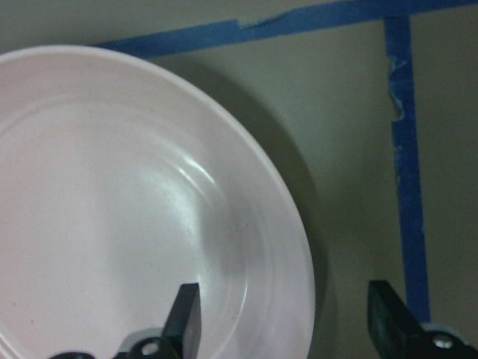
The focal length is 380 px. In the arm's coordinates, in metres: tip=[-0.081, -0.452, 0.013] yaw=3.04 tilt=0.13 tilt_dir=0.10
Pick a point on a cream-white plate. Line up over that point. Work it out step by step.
Cream-white plate: at (130, 191)
Spot straight below the gripper: (285, 281)
Error right in the image ≈ -0.073 m
Error up in the image ≈ 0.041 m
Image right, in the arm's axes = (cos(yaw), sin(yaw)) = (cos(3.04), sin(3.04)) = (-0.995, 0.101)
Image up, in the arm's axes = (-sin(yaw), cos(yaw)) = (-0.101, -0.995)
Move = error right × image right + error up × image up = -0.073 × (-0.995, 0.101) + 0.041 × (-0.101, -0.995) = (0.068, -0.048) m
Goal = tip + move = (-0.081, -0.452) + (0.068, -0.048) = (-0.013, -0.500) m
Length of the move = √(0.068² + (-0.048)²) = 0.083 m
Lined up already (within 0.02 m)? 0.083 ≥ 0.02, so no
